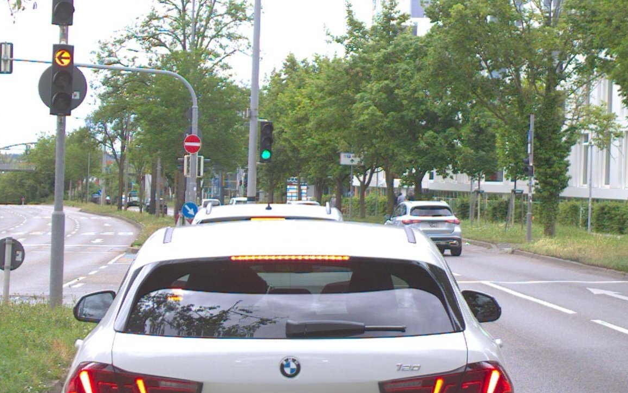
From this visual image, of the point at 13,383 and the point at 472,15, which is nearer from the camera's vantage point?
the point at 13,383

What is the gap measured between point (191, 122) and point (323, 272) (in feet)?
191

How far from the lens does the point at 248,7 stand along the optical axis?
77.8 metres

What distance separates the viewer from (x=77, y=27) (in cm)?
2252

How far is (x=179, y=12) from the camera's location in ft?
262

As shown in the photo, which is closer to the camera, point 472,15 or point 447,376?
point 447,376

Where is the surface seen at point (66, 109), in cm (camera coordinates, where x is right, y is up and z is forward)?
(-297, 104, 2239)

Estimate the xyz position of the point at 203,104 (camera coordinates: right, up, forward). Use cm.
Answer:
(-388, 319, 6520)

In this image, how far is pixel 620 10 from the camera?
39.0m

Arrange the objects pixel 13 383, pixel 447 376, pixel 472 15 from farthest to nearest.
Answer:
pixel 472 15 > pixel 13 383 > pixel 447 376

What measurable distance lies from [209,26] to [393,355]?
67735mm

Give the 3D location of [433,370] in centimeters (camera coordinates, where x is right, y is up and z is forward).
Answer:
(42, -61, 651)

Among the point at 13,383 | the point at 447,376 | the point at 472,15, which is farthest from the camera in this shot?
the point at 472,15

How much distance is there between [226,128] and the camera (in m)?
64.9

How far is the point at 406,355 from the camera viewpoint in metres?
6.48

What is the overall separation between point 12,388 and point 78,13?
32.7 feet

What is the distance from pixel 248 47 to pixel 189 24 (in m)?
4.03

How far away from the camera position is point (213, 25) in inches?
3032

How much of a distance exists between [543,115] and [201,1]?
19.9 metres

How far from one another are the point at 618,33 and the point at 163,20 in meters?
42.7

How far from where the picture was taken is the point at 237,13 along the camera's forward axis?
77844 mm

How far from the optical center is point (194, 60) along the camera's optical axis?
6656 cm
